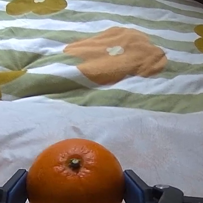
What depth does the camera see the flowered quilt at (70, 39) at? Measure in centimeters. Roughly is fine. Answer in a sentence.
Along the camera's viewing axis, the flowered quilt at (70, 39) is 77 centimeters out.
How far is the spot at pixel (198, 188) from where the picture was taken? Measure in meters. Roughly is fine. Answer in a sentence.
Relative to the camera, the spot at pixel (198, 188) sits at a depth of 0.21 meters.
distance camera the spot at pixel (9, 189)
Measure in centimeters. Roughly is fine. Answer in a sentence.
In camera coordinates, the spot at pixel (9, 189) has a depth of 10 centimeters.
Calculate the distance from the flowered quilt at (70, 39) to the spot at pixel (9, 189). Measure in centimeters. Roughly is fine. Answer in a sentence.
The vector from the flowered quilt at (70, 39) to the spot at pixel (9, 189) has a length of 71 centimeters.
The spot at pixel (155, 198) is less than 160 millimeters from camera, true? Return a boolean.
true
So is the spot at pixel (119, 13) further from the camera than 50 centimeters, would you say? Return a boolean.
true
